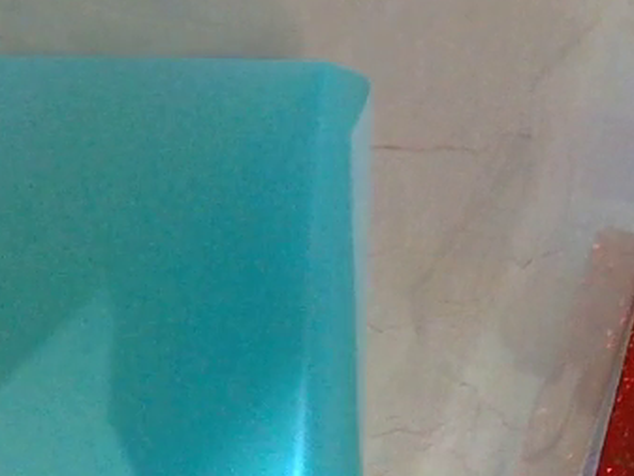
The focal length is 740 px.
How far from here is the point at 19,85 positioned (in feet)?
0.34

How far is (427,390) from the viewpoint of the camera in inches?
9.37

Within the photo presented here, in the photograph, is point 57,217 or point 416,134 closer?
point 57,217

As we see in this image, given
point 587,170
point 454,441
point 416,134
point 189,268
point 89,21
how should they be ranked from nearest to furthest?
point 89,21
point 189,268
point 416,134
point 454,441
point 587,170

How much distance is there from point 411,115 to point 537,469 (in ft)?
0.80

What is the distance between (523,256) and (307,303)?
14.4 centimetres

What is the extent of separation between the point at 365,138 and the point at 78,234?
8.2 centimetres

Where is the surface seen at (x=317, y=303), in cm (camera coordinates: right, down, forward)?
(0.0, 1.5, 17.3)

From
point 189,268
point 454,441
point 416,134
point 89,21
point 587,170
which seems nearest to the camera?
point 89,21

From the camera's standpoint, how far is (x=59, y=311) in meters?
0.12

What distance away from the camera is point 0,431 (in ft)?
0.37

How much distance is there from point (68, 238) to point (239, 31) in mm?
50

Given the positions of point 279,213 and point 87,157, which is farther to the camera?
point 279,213

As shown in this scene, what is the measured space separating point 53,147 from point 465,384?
19.1 cm

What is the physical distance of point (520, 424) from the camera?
328 mm

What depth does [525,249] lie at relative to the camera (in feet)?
0.94

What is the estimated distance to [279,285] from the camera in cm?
15.9

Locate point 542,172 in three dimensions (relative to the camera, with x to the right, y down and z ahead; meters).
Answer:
(0.088, -0.026, 0.285)

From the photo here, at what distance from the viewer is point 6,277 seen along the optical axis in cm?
10.9

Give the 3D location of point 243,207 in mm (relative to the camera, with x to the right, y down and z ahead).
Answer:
(-14, -6, 146)

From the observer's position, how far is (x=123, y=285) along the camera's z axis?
0.412ft

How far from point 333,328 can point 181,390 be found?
51 mm

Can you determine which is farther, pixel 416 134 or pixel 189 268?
pixel 416 134
